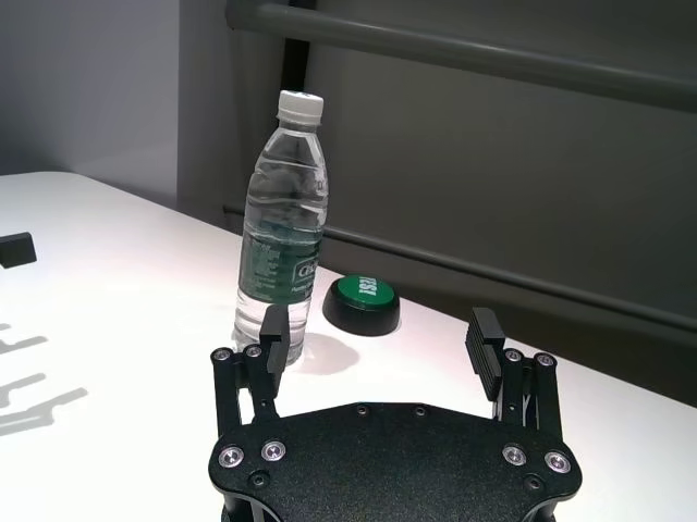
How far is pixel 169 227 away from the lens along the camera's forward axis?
23.49 inches

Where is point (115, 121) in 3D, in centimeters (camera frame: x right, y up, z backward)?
(-36.5, 22.5, -66.1)

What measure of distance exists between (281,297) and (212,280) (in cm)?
19.2

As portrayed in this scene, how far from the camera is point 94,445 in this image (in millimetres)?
270

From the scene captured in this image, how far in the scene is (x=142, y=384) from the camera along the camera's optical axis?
1.061ft

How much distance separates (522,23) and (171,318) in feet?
2.546

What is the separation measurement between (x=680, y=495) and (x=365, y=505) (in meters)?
0.355

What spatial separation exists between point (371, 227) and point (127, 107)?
54.1cm

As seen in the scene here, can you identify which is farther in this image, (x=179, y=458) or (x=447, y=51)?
(x=447, y=51)

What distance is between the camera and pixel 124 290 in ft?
1.422

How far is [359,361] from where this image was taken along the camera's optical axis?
1.310ft

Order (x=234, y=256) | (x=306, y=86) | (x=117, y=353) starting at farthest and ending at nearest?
1. (x=306, y=86)
2. (x=234, y=256)
3. (x=117, y=353)

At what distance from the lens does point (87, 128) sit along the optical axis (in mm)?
683

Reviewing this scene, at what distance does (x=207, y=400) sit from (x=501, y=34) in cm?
80.3

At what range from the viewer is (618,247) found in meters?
0.854

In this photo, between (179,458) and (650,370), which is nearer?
(179,458)

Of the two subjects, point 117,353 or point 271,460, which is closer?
point 271,460

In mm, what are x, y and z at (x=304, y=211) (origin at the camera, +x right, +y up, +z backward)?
(-33, 38, -304)

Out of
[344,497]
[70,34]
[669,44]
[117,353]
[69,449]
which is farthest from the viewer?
[669,44]

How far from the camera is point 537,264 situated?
914 mm

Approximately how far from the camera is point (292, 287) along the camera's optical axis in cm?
32.5

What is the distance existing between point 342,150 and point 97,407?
752 millimetres

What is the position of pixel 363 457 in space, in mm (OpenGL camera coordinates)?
(3, -45, -100)
